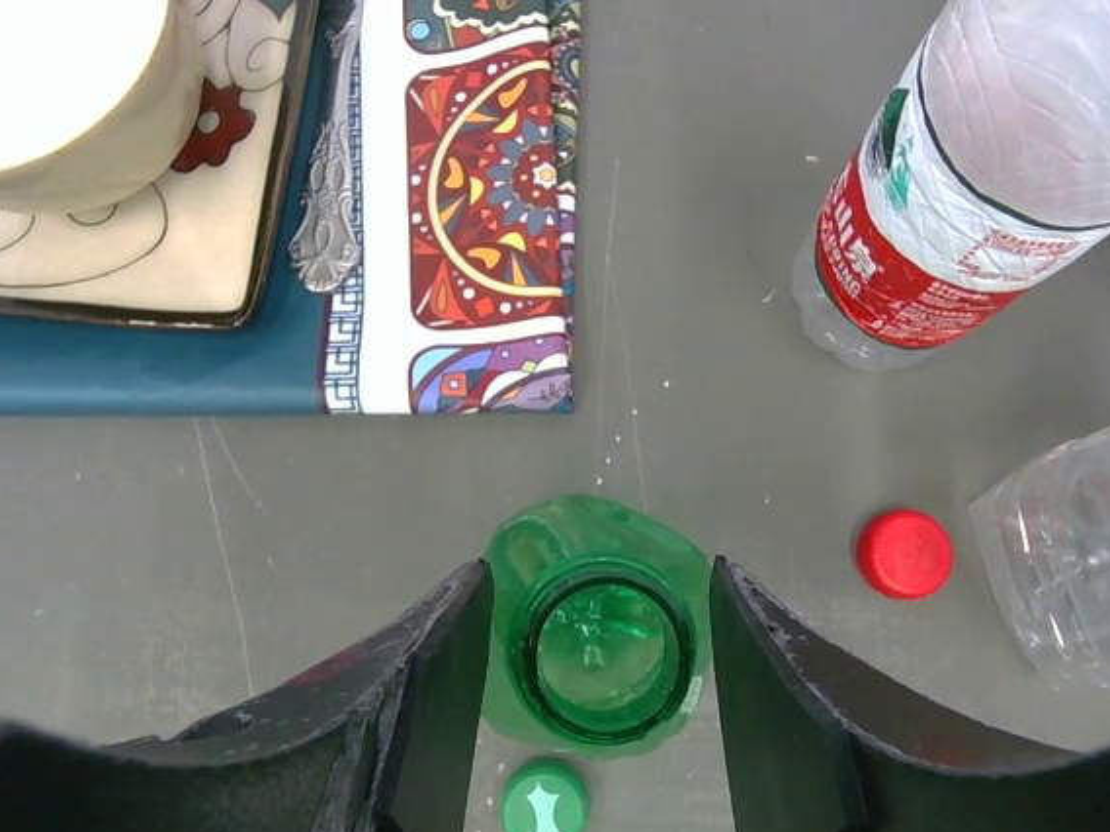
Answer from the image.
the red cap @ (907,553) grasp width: 3.4 cm
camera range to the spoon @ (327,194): 28.6 cm
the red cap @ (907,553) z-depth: 26.8 cm
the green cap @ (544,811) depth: 24.9 cm
